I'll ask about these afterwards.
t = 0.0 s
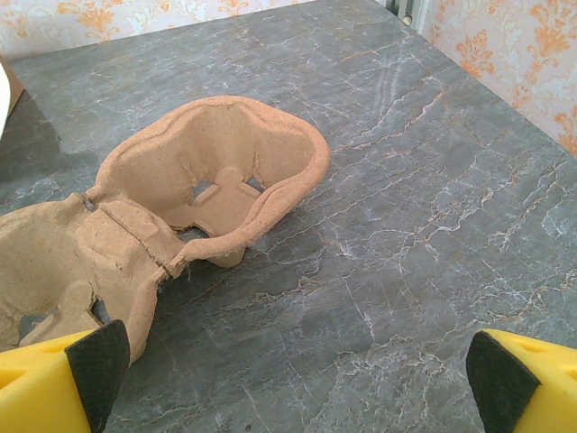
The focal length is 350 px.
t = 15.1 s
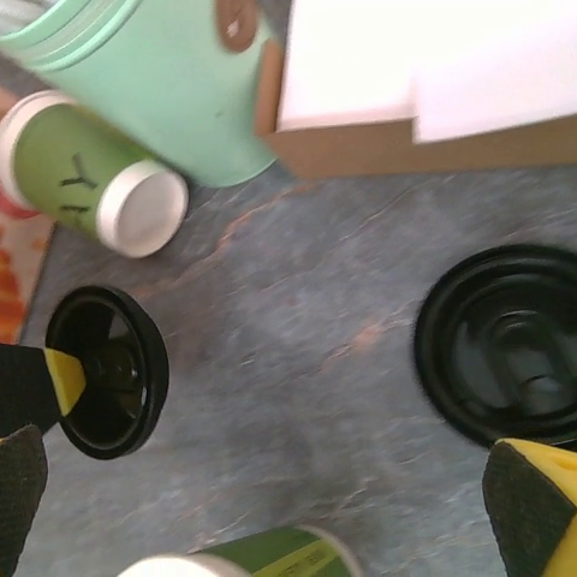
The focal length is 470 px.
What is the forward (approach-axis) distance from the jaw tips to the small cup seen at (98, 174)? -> 212 millimetres
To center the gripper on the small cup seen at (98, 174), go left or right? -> left
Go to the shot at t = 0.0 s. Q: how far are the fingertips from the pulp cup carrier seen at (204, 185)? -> 159 millimetres
